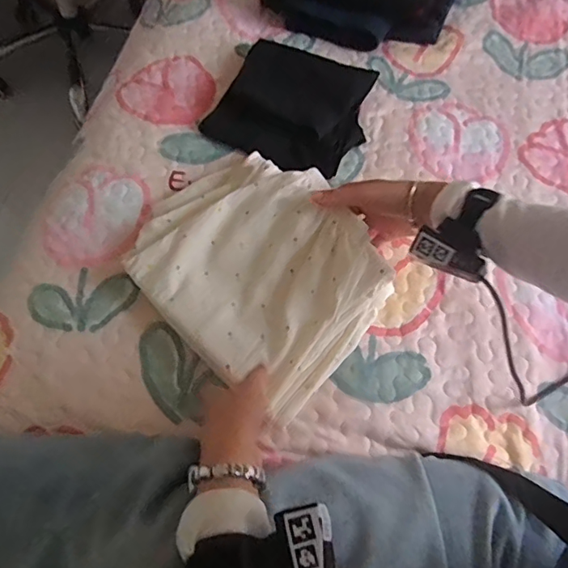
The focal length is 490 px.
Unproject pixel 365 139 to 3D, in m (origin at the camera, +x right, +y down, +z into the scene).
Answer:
(0.112, -0.199, 0.681)

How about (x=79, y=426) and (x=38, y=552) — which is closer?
(x=38, y=552)

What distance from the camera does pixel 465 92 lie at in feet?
2.41

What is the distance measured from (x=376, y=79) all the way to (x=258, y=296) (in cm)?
40.3

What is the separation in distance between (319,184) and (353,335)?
177 millimetres

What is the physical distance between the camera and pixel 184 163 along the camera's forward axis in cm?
65.5

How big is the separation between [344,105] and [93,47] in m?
1.03

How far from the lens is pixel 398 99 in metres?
0.72

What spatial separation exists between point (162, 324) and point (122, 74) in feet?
1.36

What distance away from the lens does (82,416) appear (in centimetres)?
50.0

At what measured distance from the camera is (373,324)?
561 mm

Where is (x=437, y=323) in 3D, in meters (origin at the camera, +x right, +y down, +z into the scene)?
(0.176, 0.045, 0.568)

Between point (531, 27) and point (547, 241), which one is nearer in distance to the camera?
point (547, 241)

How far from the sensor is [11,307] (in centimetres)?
56.3

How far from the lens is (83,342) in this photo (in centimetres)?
53.8

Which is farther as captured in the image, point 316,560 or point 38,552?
point 38,552

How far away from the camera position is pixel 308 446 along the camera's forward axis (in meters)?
0.50

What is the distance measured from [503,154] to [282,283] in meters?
0.38

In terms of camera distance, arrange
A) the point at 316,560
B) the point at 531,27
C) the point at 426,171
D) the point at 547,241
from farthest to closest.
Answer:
1. the point at 531,27
2. the point at 426,171
3. the point at 547,241
4. the point at 316,560

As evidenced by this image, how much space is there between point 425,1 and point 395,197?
1.369 feet

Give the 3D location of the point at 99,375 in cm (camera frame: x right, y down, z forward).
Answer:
(-19.5, 9.7, 52.1)

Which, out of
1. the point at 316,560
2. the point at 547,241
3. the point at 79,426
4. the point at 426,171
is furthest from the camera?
the point at 426,171

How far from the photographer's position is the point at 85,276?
57.3 centimetres
